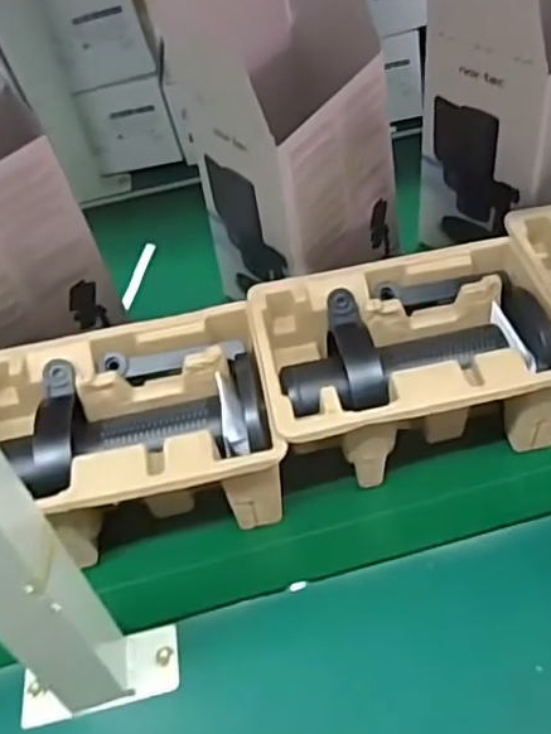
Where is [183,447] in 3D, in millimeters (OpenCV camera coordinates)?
(-60, 50, 490)

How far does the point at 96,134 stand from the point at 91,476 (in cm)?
47.6

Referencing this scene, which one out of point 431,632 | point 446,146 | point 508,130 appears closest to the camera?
point 431,632

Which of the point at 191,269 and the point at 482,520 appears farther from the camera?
the point at 191,269

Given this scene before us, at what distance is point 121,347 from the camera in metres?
0.569

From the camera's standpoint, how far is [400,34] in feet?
2.473

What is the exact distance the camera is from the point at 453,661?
1.649 ft

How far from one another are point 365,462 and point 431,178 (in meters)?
0.289

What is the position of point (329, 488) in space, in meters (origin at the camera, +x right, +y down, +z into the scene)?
(0.044, 0.093, 0.596)

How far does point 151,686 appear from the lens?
50.4 cm

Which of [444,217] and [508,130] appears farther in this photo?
[444,217]

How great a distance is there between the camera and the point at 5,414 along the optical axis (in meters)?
0.581

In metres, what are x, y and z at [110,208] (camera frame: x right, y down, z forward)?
(-0.190, -0.183, 0.812)

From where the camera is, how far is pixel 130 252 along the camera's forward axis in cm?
83.0

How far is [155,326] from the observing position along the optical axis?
570mm

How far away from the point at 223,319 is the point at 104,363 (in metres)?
0.097

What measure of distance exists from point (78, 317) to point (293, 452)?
0.229 meters

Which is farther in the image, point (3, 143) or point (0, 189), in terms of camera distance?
point (3, 143)

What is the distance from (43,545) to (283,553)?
23.6 centimetres

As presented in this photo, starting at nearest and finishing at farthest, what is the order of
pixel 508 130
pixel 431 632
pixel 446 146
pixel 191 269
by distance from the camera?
pixel 431 632
pixel 508 130
pixel 446 146
pixel 191 269

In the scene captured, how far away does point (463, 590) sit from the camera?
521 millimetres

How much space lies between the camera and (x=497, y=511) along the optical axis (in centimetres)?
59.6

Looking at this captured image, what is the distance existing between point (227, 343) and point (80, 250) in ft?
0.517
